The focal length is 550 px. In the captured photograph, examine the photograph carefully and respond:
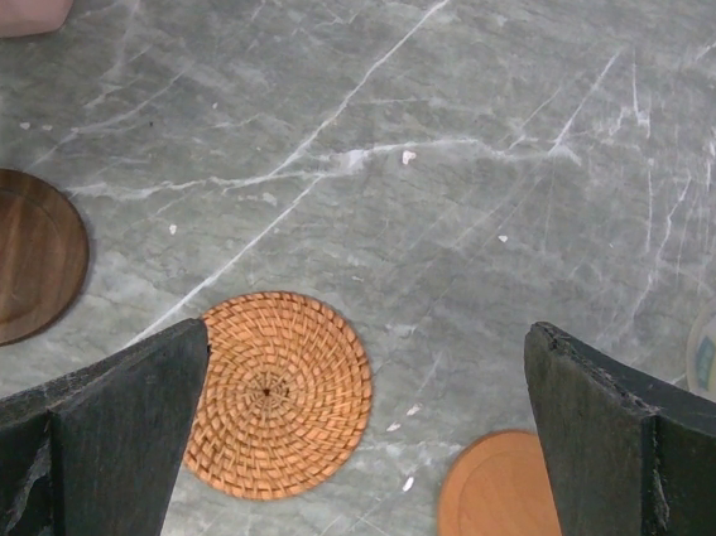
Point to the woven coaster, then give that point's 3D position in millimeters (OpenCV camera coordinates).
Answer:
(277, 394), at (-42, 66, 289)

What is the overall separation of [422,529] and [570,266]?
0.178 m

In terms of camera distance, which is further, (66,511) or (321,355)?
(321,355)

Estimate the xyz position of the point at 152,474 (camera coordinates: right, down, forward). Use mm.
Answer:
(-43, 44, 118)

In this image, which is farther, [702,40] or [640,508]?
[702,40]

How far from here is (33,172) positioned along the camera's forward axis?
292 mm

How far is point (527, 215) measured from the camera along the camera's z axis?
339 millimetres

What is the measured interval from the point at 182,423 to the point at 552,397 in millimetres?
87

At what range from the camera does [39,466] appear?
3.18 inches

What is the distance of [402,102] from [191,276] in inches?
6.40

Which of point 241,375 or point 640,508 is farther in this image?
point 241,375

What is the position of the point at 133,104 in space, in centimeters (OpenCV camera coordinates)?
(-12.4, -9.1, 30.7)

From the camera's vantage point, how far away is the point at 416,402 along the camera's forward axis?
0.307 meters

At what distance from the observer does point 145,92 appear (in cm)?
31.0

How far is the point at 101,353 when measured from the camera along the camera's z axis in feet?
0.929

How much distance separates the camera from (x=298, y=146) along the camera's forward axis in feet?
1.050

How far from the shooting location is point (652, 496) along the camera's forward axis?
0.247 feet

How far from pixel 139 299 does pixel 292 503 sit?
0.133 metres
